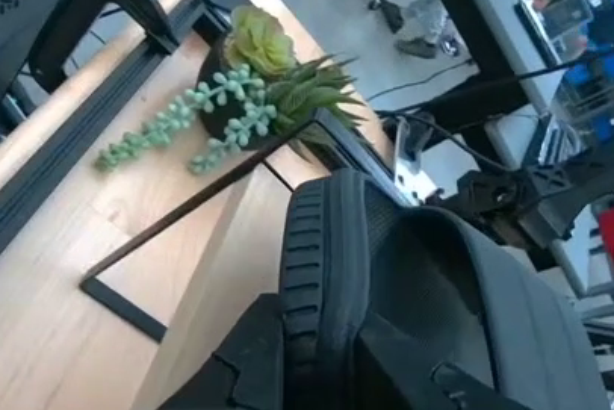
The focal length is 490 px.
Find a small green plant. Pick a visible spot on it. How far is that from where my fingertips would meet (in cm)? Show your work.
Where the fingertips would meet: at (321, 324), depth ≈ 11.0 cm
Small green plant: at (257, 47), depth ≈ 36.8 cm
Ahead = object depth - fingertip depth = 36.8 - 11.0 = 25.8 cm
Right of the fingertips ≈ -2.4 cm
Down from the fingertips ≈ -16.3 cm
Distance = √(ahead² + right² + down²) = √(25.8² + (-2.4)² + (-16.3)²) = 30.6 cm
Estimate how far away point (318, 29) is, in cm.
257.6
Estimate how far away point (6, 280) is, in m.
0.252
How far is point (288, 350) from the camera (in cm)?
8.8
